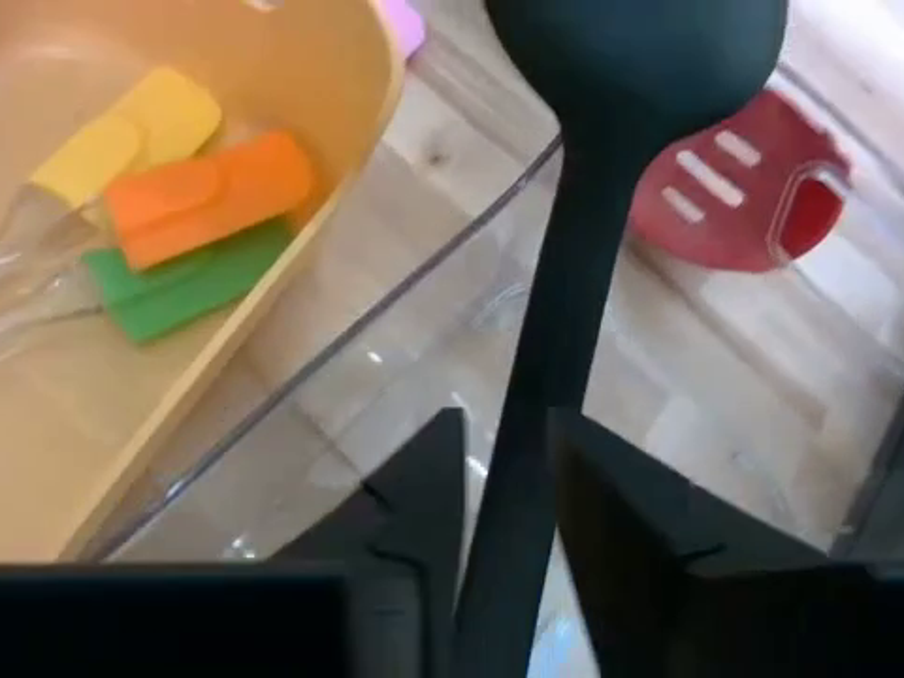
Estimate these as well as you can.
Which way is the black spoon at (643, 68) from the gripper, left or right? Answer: Right, I think.
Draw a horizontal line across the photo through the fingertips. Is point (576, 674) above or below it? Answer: In the photo, point (576, 674) is below the fingertips.
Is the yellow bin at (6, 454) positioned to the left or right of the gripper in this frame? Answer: Confirmed: left.
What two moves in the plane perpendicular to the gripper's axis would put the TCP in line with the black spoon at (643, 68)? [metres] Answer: Move the gripper 0.026 m right and 0.063 m up.
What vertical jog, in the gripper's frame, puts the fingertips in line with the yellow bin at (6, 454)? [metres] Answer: The up/down move of the end effector in its own frame that lines it up with the yellow bin at (6, 454) is 0.035 m down.
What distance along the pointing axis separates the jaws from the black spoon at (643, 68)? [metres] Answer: 0.041 m from the fingertips.
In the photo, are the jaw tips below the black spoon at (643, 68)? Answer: Yes.
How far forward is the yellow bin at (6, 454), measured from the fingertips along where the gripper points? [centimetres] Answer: Something like 5.3 cm.
